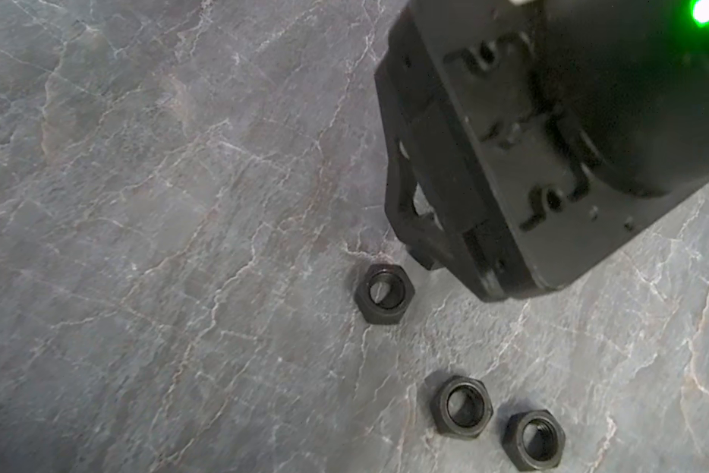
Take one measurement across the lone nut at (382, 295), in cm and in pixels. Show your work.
True span ≈ 2.4 cm
Edges: (368, 321), (400, 266)
Apparent span = √((400 − 368)² + (321 − 266)²) = 64 px
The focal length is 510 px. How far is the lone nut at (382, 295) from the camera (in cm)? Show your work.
Depth = focal length × true span ÷ apparent span = 510 × 2.4 ÷ 64 = 19.1 cm
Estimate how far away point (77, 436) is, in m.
0.168
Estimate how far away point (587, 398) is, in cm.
22.0
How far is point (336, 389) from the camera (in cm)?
19.5
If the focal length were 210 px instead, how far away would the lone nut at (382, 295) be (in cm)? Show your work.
Depth = focal length × true span ÷ apparent span = 210 × 2.4 ÷ 64 = 7.9 cm
